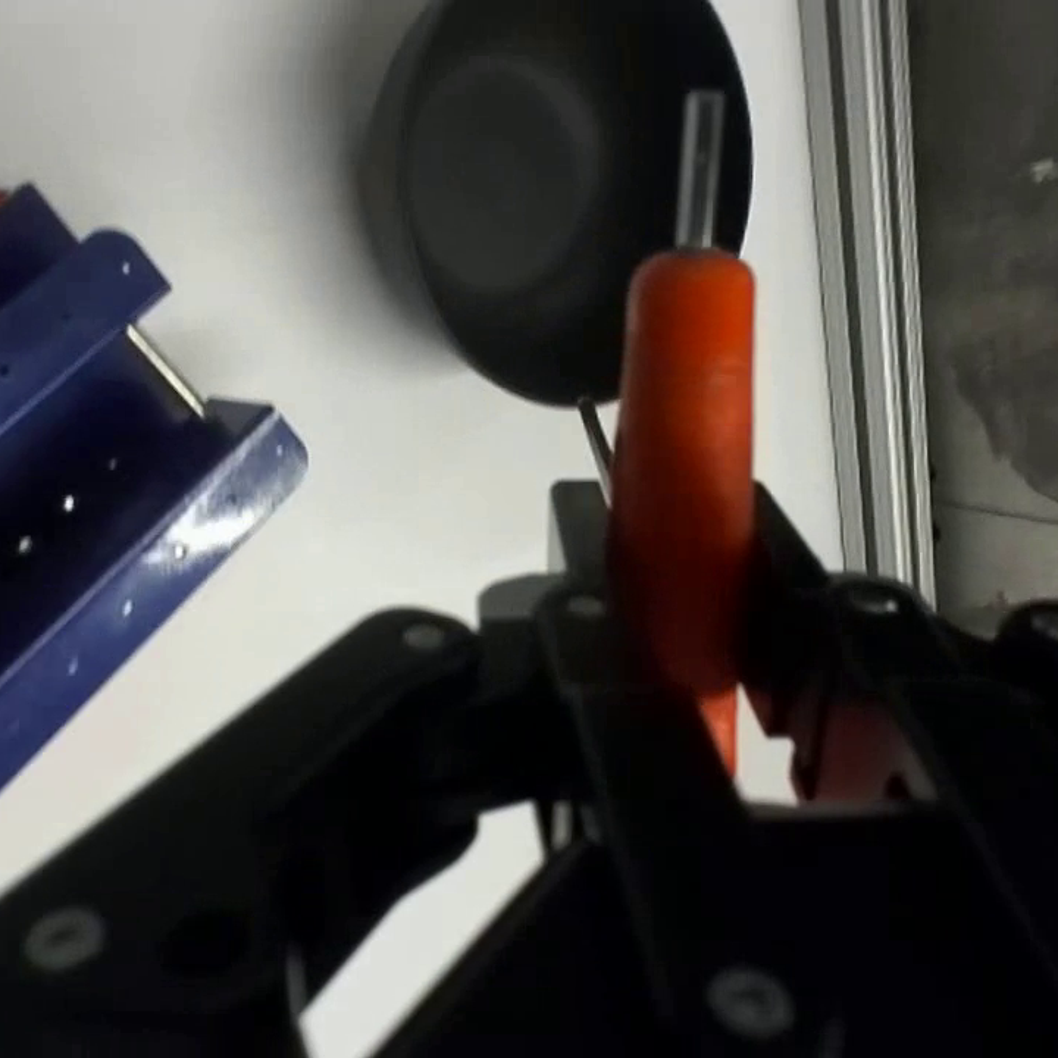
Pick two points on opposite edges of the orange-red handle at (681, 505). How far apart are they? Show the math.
Actual size ≈ 1.9 cm
Edges: (612, 501), (753, 510)
Size in pixels = √((753 − 612)² + (510 − 501)²) = 141 px
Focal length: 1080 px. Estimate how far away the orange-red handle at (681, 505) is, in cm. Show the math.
Distance = focal length × actual size ÷ size in pixels = 1080 × 1.9 ÷ 141 = 14.6 cm
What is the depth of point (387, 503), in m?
0.448
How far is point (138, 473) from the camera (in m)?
0.328
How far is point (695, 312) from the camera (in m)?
0.144
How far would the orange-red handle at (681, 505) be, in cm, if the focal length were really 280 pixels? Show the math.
Distance = focal length × actual size ÷ size in pixels = 280 × 1.9 ÷ 141 = 3.8 cm
